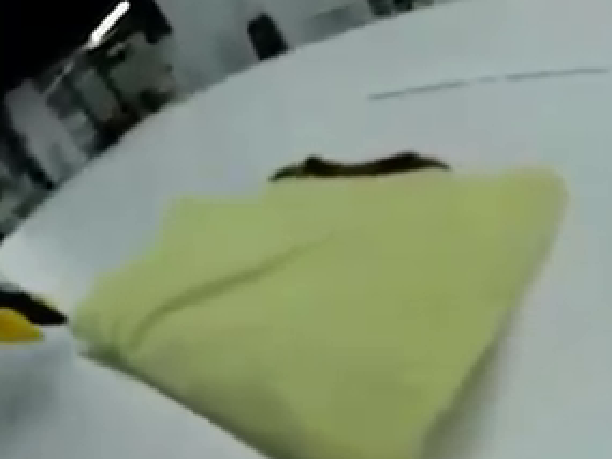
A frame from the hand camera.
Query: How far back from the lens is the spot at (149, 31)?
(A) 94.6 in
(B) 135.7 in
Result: B
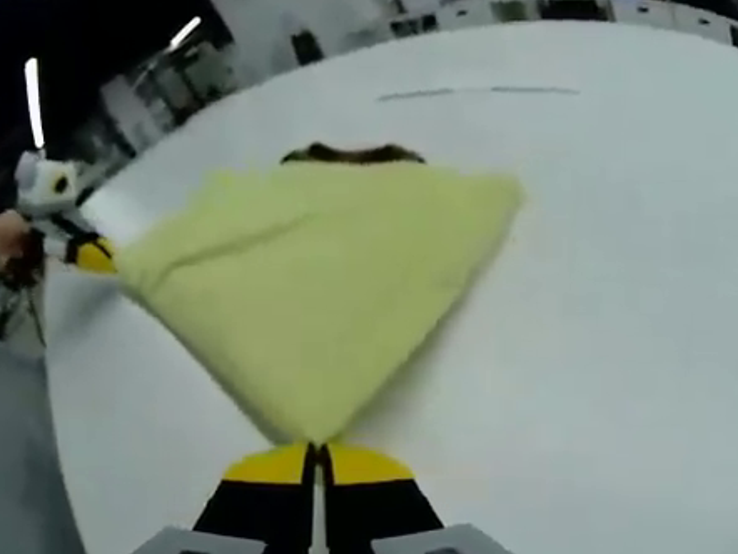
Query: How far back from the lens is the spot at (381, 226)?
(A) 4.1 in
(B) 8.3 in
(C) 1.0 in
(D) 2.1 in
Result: B
